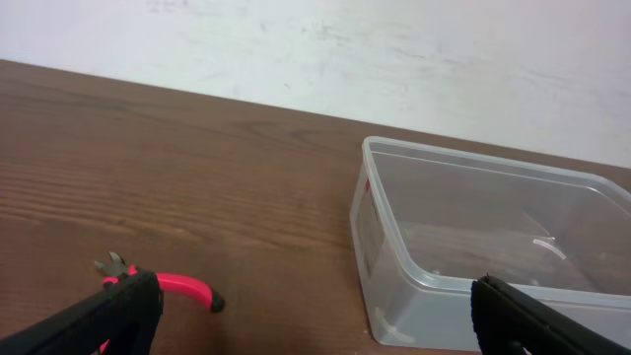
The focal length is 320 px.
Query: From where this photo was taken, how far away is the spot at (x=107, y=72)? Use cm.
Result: 53.5 cm
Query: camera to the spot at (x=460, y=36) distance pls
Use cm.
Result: 53.8 cm
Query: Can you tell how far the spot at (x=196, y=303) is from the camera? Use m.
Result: 0.251 m
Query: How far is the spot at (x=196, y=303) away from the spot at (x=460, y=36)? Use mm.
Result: 556 mm
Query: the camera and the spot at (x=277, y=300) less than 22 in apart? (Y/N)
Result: Y
